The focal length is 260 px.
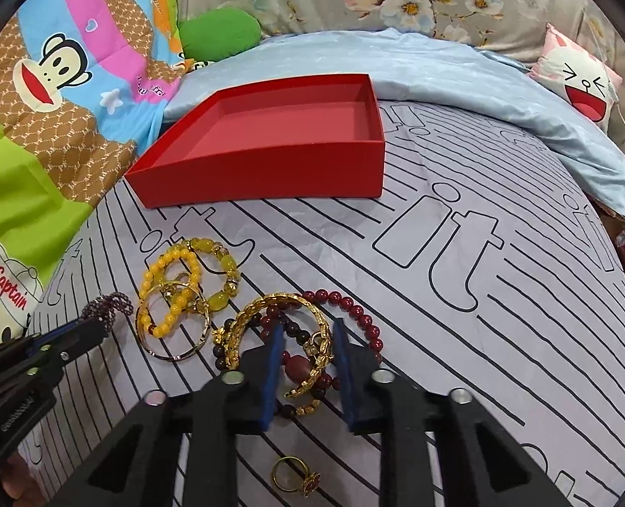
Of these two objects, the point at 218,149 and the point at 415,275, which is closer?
the point at 415,275

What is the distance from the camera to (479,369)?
0.364ft

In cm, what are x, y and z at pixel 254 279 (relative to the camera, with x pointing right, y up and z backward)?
(-3.8, -1.7, -16.7)

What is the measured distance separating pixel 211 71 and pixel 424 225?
0.71 m

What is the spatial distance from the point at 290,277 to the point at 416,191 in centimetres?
12.6

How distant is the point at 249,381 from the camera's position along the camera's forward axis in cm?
7.4

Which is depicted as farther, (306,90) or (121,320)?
(306,90)

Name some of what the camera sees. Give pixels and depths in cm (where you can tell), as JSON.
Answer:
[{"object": "small gold ring", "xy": [297, 480]}, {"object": "cartoon monkey quilt", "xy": [55, 75]}, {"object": "gold chain-link bangle", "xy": [257, 306]}, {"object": "smooth pale blue cover", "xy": [454, 80], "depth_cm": 34.1}]

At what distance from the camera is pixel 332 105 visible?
1.107ft

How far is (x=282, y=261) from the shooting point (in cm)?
17.3

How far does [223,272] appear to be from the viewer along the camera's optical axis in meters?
0.17

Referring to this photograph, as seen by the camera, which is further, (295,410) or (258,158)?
(258,158)

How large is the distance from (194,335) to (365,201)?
15.8 centimetres

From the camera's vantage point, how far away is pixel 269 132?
0.30 m

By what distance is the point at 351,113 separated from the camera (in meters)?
0.31

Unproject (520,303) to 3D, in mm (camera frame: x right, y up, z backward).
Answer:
(138, -31, -128)

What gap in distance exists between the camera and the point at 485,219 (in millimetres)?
174

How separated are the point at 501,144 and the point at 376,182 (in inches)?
8.70
